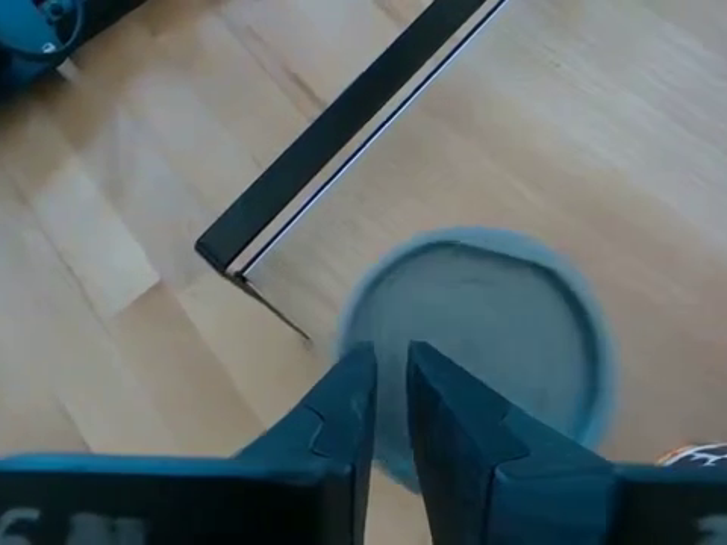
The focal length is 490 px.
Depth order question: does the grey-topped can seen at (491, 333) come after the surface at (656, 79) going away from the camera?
no
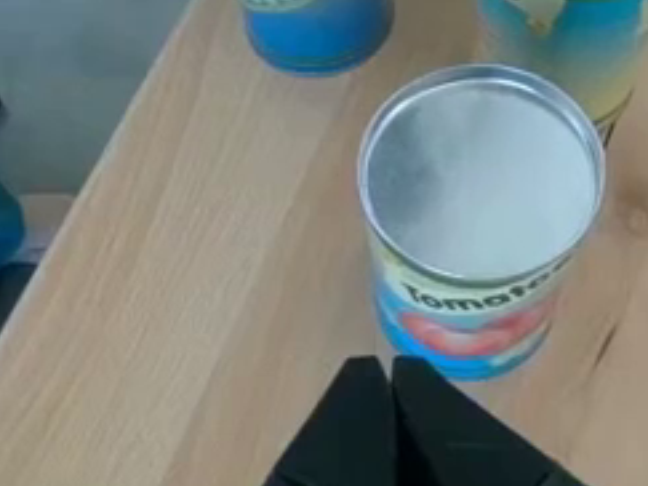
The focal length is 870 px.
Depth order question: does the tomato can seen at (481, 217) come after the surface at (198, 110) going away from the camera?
no
